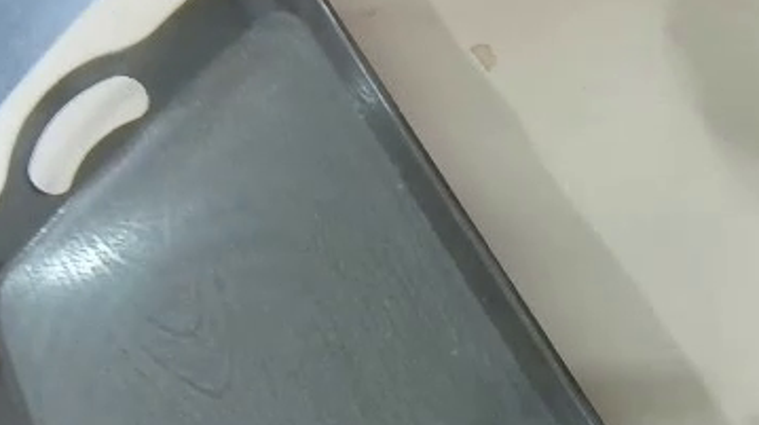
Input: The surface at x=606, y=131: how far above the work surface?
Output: Its height is 0.0 cm.
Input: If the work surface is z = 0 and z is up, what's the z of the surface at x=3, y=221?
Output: Its height is 1.8 cm.
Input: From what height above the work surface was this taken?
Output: The camera is at 27.2 cm.
